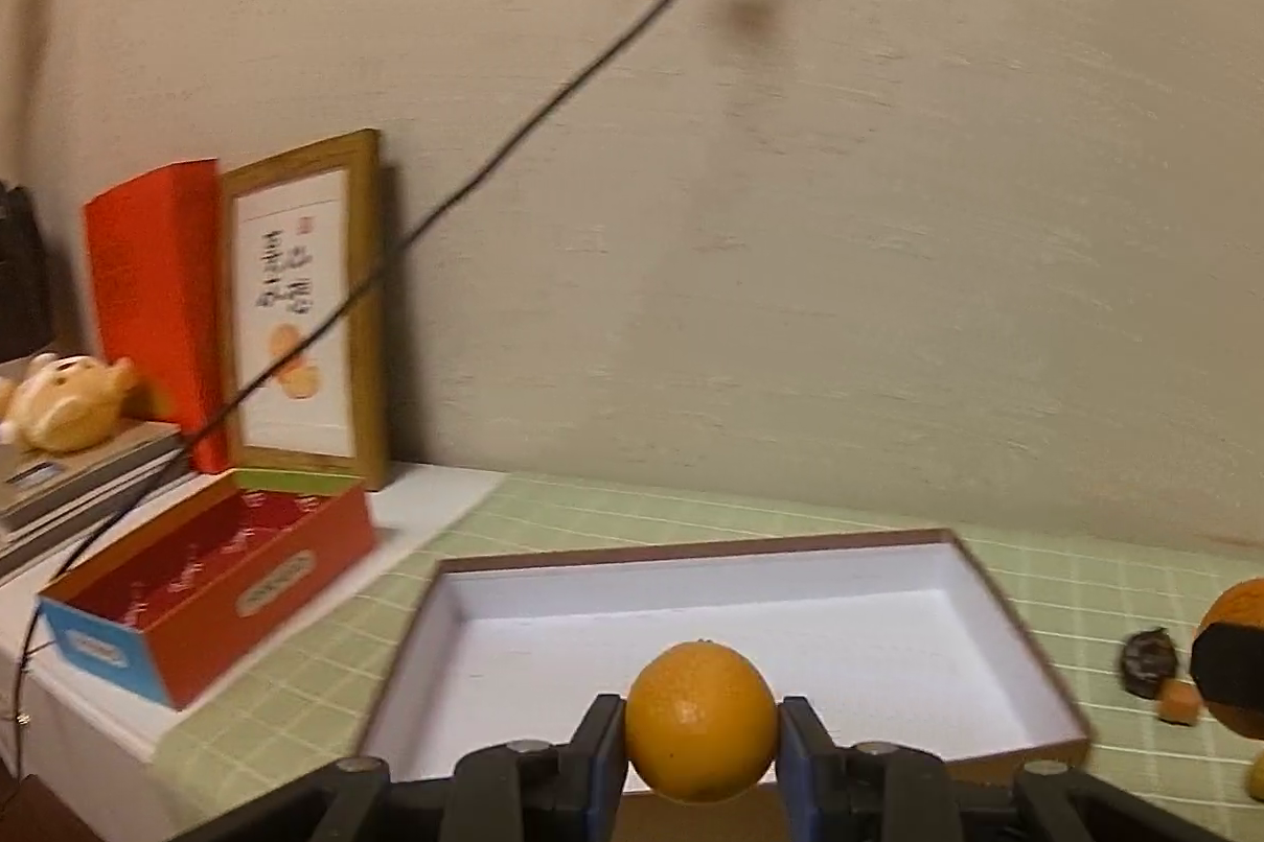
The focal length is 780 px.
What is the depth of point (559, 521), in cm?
59.3
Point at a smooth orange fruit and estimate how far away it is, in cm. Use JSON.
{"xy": [697, 709], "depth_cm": 13.5}
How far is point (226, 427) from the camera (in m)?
0.752
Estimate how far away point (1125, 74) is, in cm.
41.3
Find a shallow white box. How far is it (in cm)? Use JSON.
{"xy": [894, 634], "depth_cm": 44.6}
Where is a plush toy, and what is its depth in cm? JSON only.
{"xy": [64, 407], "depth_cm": 62.8}
